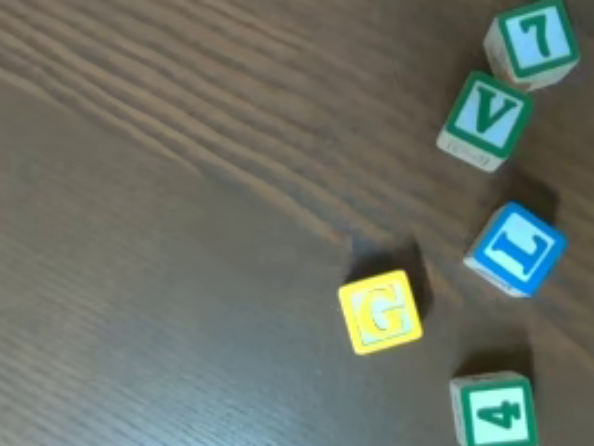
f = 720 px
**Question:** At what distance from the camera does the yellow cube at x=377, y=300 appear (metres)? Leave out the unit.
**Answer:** 0.308

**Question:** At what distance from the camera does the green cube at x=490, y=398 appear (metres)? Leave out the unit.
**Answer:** 0.304

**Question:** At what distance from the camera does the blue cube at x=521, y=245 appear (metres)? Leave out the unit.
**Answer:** 0.306

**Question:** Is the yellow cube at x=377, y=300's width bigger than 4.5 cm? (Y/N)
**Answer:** N

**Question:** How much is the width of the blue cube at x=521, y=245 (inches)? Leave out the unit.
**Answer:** 1.3

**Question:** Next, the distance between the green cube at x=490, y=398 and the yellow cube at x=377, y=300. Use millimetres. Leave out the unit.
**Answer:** 63

